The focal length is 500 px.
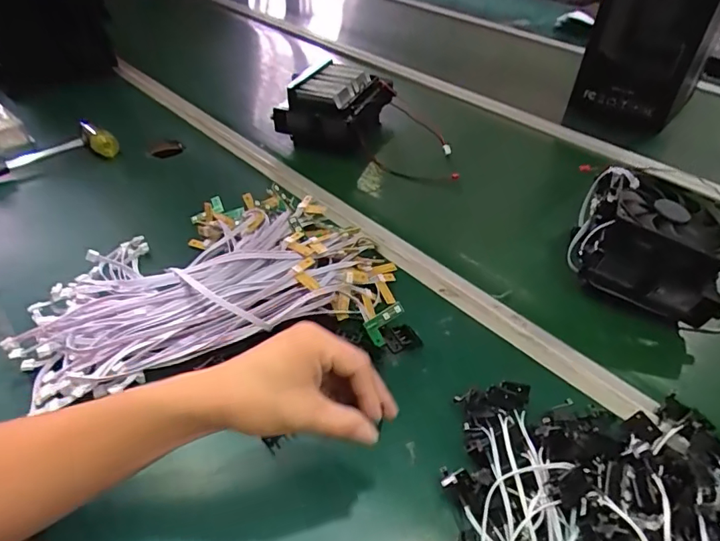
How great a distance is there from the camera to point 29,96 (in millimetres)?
923

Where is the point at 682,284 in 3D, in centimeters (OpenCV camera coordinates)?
(33.5, 1.4, 51.7)

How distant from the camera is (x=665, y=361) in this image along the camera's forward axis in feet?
1.81

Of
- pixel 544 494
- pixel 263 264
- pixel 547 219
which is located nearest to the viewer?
pixel 544 494

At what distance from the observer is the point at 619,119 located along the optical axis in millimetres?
905

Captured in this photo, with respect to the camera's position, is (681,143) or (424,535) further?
(681,143)

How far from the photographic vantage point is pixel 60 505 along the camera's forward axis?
1.008 feet

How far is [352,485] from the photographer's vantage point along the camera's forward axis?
38.5cm

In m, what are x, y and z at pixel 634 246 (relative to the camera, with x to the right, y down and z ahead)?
(0.290, -0.026, 0.526)

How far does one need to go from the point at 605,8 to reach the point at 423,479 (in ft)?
2.71

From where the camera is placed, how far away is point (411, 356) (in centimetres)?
48.0

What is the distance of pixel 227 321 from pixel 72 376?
135 mm

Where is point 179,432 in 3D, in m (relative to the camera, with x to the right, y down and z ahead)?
(-0.112, 0.101, 0.310)

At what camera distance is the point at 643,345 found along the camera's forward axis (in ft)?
1.84

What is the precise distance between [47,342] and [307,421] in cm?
27.9

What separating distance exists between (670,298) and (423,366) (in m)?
0.28

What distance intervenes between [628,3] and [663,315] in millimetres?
561

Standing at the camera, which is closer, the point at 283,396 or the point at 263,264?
the point at 283,396

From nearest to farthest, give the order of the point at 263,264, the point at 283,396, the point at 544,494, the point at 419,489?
the point at 283,396
the point at 544,494
the point at 419,489
the point at 263,264

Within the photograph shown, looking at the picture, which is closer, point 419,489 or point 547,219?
point 419,489

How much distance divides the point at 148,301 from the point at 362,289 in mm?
208

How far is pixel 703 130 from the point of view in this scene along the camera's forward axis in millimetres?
1017

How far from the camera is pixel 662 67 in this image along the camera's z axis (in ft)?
2.75
